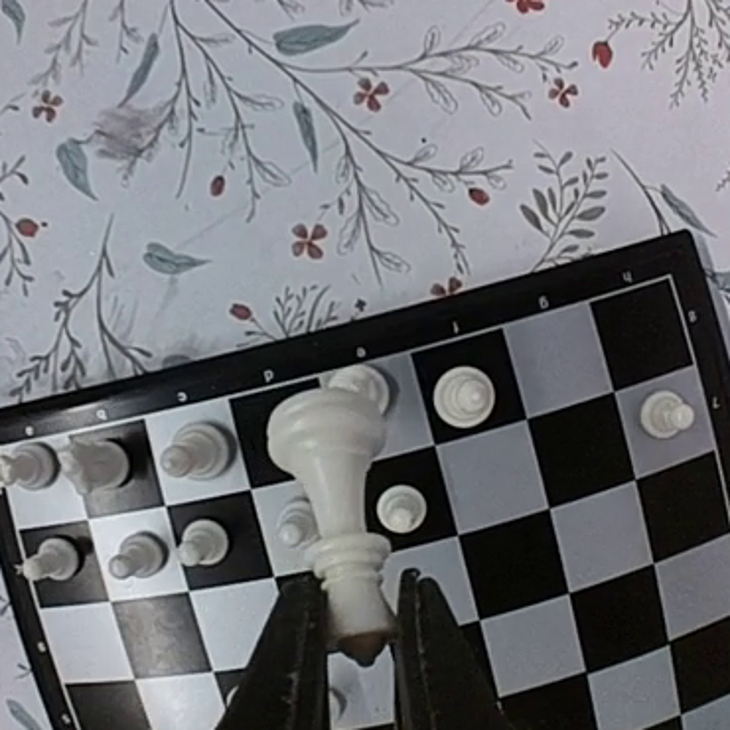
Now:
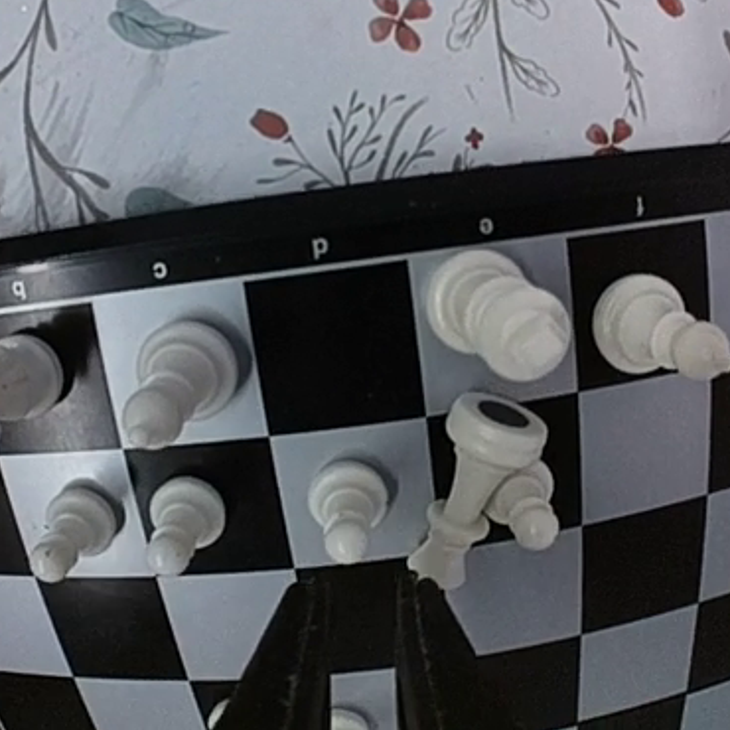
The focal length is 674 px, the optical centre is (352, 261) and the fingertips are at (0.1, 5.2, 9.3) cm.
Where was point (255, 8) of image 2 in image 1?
[226, 244]
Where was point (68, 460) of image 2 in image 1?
[132, 518]
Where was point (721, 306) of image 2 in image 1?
[526, 380]
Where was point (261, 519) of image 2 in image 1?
[250, 543]
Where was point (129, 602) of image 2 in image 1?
[172, 614]
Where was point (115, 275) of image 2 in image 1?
[155, 401]
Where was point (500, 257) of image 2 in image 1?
[370, 369]
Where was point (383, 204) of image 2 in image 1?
[300, 346]
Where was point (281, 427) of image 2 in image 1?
[257, 483]
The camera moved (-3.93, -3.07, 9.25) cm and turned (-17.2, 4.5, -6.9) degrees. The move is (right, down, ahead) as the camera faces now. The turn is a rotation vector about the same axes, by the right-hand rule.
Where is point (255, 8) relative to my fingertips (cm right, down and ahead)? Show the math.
Same point in image 1: (226, 244)
Lens distortion: significant, but it mostly cancels in the depth
Corrected for the turn = (226, 244) rotated by (17.2, -4.5, 6.9) degrees = (177, 12)
Parallax in x = 177 − 255 = -78 px
Pixels from centre = 177 − 352 = -175 px
Depth = (focal length × move right − pixels from centre × move ahead) / parallax = (674 × (-3.93) − (-175) × 9.25) / (-78) = (-2648.82 − (-1618.75)) / (-78) = -1030.07 / (-78) = 13.2 cm
Right of the camera ≈ -2.0 cm
Down from the camera ≈ -5.2 cm
Offset = (right, down, depth) − fingertips = (-2.0, -5.2, 13.2) − (0.1, 5.2, 9.3) = (-2.1, -10.4, 3.9) cm
Between the fingers? no
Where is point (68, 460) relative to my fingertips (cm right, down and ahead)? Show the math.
Same point in image 1: (132, 518)
Lens distortion: significant, but it mostly cancels in the depth
Corrected for the turn = (132, 518) rotated by (17.2, -4.5, 6.9) degrees = (70, 279)
Parallax in y = 279 − 460 = -181 px
Pixels from centre = 279 − 261 = 18 px
Depth = (focal length × move down − pixels from centre × move ahead) / parallax = (674 × (-3.07) − 18 × 9.25) / (-181) = (-2069.18 − 166.5) / (-181) = -2235.68 / (-181) = 12.4 cm
Right of the camera ≈ -5.8 cm
Down from the camera ≈ 4.0 cm
Offset = (right, down, depth) − fingertips = (-5.8, 4.0, 12.4) − (0.1, 5.2, 9.3) = (-5.9, -1.2, 3.1) cm
Between the fingers? no
